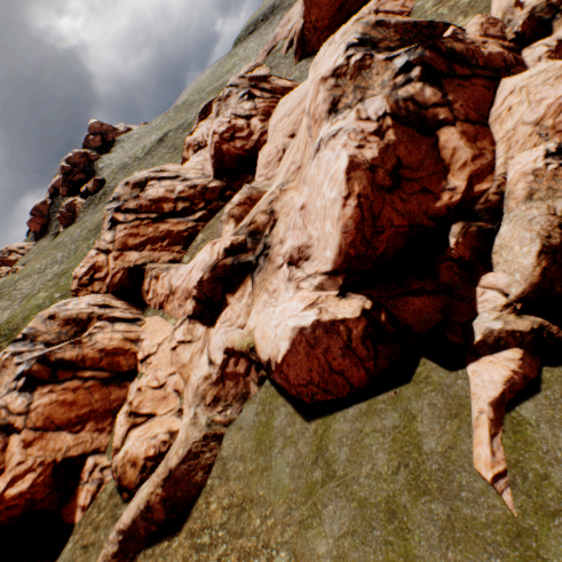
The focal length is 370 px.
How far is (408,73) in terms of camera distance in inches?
581

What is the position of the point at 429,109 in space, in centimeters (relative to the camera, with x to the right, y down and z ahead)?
(596, -686, 1393)

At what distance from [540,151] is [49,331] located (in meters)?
30.3

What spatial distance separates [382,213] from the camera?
41.7ft

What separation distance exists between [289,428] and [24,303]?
51.2m

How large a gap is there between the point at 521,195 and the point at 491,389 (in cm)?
619

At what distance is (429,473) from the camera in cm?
1021

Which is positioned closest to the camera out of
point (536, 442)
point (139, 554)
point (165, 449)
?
point (536, 442)

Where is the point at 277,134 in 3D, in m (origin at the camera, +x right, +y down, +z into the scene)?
(-0.19, -12.48, 30.75)

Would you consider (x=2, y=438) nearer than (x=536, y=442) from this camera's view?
No

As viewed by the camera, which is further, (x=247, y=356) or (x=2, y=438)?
(x=2, y=438)

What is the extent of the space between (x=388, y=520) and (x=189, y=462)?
910 centimetres

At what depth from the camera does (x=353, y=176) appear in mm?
12810

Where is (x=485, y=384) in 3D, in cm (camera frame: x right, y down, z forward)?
(589, 294, 1016)

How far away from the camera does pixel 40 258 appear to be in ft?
223

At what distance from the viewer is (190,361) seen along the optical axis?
21.8 metres

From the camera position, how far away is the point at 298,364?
46.5 ft

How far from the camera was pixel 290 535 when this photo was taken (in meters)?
12.1

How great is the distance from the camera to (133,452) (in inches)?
737

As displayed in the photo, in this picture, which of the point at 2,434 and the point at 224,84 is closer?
the point at 2,434

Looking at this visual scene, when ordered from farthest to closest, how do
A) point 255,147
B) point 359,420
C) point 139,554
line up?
point 255,147
point 139,554
point 359,420

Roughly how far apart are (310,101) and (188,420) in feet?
57.1

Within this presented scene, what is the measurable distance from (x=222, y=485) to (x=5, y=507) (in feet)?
43.4
